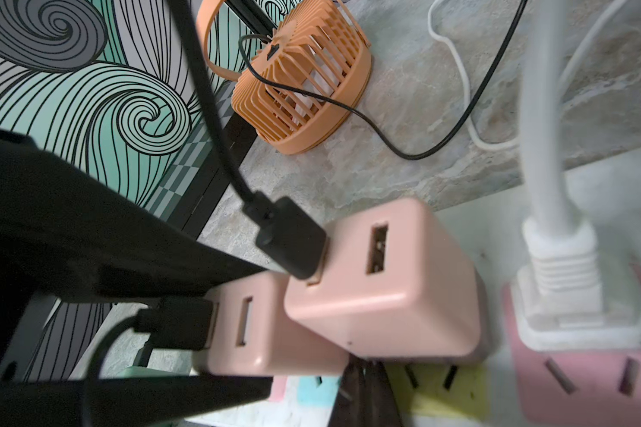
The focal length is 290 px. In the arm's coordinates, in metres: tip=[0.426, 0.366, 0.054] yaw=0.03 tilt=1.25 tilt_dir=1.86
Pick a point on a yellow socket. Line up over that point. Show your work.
Yellow socket: at (443, 394)
Where the gripper would land: (423, 400)
Error right in the image ≈ 0.020 m
Error up in the image ≈ -0.004 m
Image right, in the arm's axes = (cos(yaw), sin(yaw)) = (cos(0.03), sin(0.03)) = (1.000, 0.030)
Image up, in the arm's axes = (-sin(yaw), cos(yaw)) = (-0.030, 1.000)
Move = error right * image right + error up * image up = 0.020 * (1.000, 0.030) + (-0.004) * (-0.030, 1.000) = (0.020, -0.003) m
New position = tip + move = (0.426, 0.366) + (0.020, -0.003) = (0.446, 0.363) m
Distance to move = sqrt(0.020^2 + (-0.003)^2) = 0.02022 m
Lined up before moving (within 0.02 m)? 0.02022 >= 0.02, so no
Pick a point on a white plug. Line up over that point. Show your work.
White plug: at (574, 312)
Where the gripper would land: (423, 400)
Error right in the image ≈ 0.063 m
Error up in the image ≈ 0.007 m
Image right, in the arm's axes = (cos(yaw), sin(yaw)) = (cos(0.03), sin(0.03)) = (1.000, 0.030)
Image up, in the arm's axes = (-sin(yaw), cos(yaw)) = (-0.030, 1.000)
Move = error right * image right + error up * image up = 0.063 * (1.000, 0.030) + 0.007 * (-0.030, 1.000) = (0.063, 0.009) m
New position = tip + move = (0.426, 0.366) + (0.063, 0.009) = (0.489, 0.375) m
Distance to move = sqrt(0.063^2 + 0.009^2) = 0.064 m
Lined up before moving (within 0.02 m)? 0.064 >= 0.02, so no
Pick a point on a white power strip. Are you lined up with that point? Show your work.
White power strip: at (610, 195)
Where the gripper would land: (423, 400)
Error right in the image ≈ 0.085 m
Error up in the image ≈ 0.039 m
Image right, in the arm's axes = (cos(yaw), sin(yaw)) = (cos(0.03), sin(0.03)) = (1.000, 0.030)
Image up, in the arm's axes = (-sin(yaw), cos(yaw)) = (-0.030, 1.000)
Move = error right * image right + error up * image up = 0.085 * (1.000, 0.030) + 0.039 * (-0.030, 1.000) = (0.084, 0.042) m
New position = tip + move = (0.426, 0.366) + (0.084, 0.042) = (0.510, 0.408) m
Distance to move = sqrt(0.084^2 + 0.042^2) = 0.094 m
Lined up (within 0.02 m)? 0.094 >= 0.02, so no
